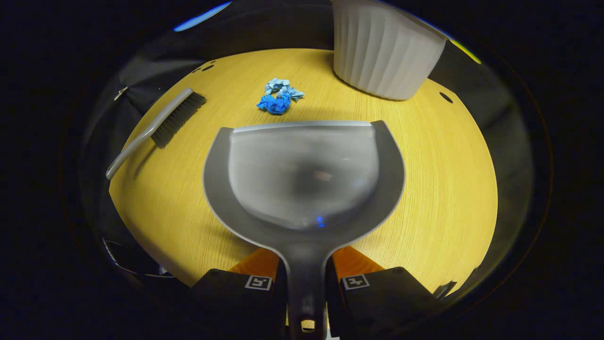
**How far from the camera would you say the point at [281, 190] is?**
About 16.2 centimetres from the camera.

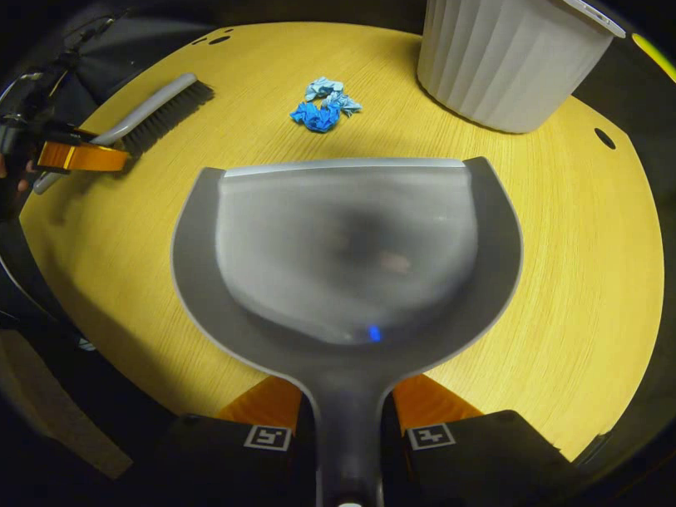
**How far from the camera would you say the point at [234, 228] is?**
About 17.7 centimetres from the camera.

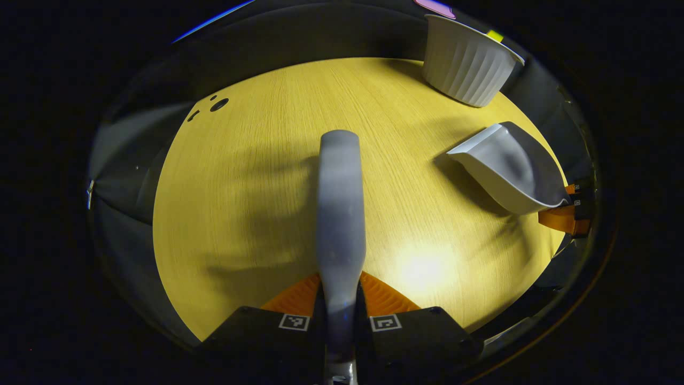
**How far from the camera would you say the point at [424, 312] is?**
About 6.4 centimetres from the camera.

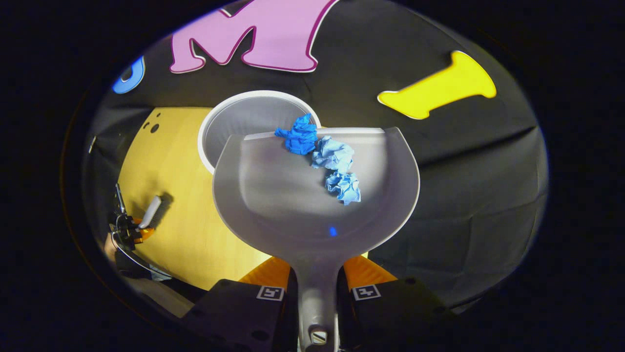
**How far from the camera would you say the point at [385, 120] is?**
About 37.8 centimetres from the camera.

